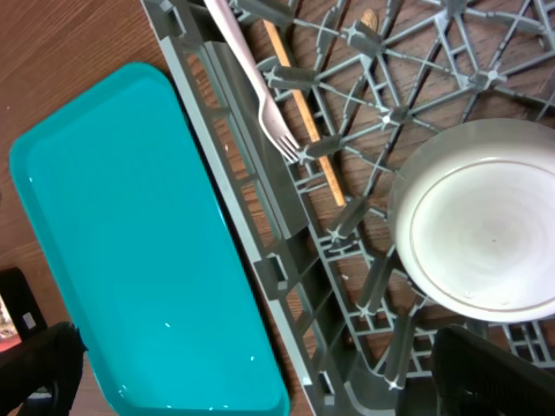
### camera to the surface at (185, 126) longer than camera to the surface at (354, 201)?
Yes

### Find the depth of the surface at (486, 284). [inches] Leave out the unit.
8.0

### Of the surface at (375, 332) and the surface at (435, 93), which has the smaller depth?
surface at (435, 93)

